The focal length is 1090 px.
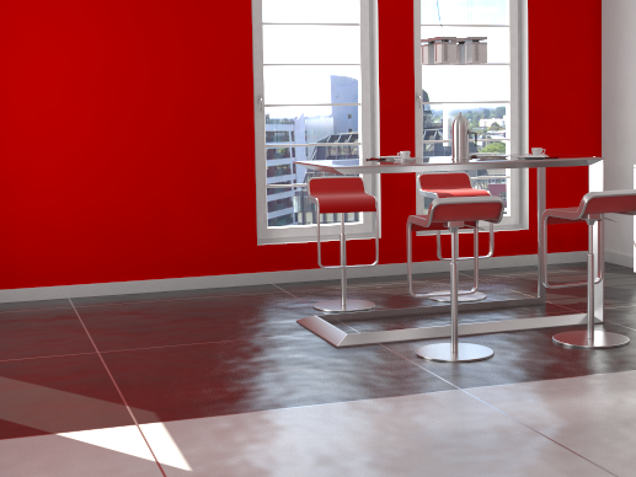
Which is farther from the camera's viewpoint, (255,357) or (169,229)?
(169,229)

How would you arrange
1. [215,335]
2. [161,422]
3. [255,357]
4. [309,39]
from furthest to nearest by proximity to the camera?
[309,39], [215,335], [255,357], [161,422]

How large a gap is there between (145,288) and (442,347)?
284 cm

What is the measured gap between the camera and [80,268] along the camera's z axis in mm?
7886

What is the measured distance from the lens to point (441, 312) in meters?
7.01

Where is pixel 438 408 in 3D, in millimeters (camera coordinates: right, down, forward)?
(528, 744, 4797)

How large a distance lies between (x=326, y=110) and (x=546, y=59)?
1907 millimetres

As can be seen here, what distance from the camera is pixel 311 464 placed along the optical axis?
13.4 ft

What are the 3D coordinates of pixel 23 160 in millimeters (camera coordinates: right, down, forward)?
(-2058, -549, 7687)

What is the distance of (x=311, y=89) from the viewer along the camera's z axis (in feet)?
27.5

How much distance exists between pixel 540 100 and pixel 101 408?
5.17 m

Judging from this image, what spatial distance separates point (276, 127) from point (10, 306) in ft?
7.70

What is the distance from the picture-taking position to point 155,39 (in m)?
7.87

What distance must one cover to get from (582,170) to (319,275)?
2439mm

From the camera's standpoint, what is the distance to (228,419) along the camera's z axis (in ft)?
15.4

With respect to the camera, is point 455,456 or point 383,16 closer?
point 455,456

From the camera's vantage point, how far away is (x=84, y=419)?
4.76 m

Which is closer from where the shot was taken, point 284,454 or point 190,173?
point 284,454

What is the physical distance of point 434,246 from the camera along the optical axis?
8.71 metres

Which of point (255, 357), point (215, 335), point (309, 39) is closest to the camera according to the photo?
point (255, 357)

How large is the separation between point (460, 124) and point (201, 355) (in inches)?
81.1

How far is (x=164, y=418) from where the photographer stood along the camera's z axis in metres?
4.75

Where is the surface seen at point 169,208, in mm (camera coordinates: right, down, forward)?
(-1090, -223, 8032)
